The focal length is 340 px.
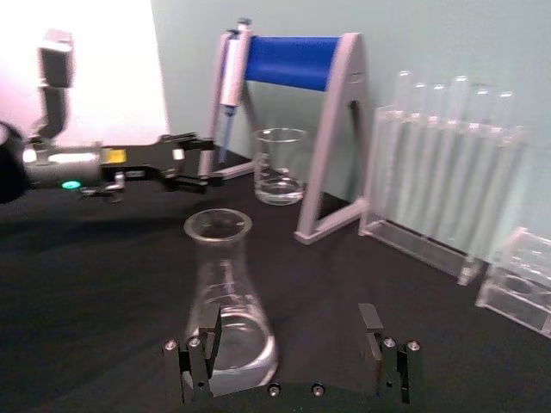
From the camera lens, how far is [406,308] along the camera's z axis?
1.214 ft

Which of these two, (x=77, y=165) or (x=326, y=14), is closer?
(x=77, y=165)

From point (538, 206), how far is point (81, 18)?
1.090m

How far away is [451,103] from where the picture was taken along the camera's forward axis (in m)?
0.372

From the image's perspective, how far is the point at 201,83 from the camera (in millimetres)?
894

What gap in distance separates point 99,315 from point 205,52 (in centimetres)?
69.2

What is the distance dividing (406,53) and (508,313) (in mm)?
342

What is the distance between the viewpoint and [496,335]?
0.335m

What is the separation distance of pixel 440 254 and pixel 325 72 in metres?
0.286

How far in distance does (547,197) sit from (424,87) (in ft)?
0.606

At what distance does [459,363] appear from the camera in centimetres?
30.8

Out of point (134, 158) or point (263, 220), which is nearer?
point (134, 158)

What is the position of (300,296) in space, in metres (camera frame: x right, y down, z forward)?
(0.031, 0.103, 0.389)

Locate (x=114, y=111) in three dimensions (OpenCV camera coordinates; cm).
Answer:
(-48.9, -29.3, 103.3)

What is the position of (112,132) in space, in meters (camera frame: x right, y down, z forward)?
(-0.503, -0.234, 1.053)

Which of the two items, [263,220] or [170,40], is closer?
[263,220]

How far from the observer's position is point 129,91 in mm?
1036

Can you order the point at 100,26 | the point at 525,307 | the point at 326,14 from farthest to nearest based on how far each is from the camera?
1. the point at 100,26
2. the point at 326,14
3. the point at 525,307

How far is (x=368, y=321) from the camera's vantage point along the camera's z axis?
0.492ft

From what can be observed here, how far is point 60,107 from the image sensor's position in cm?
34.3

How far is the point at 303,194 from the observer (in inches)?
24.76

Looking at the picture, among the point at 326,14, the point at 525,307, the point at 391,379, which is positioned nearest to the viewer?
the point at 391,379

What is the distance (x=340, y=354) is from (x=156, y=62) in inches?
40.71
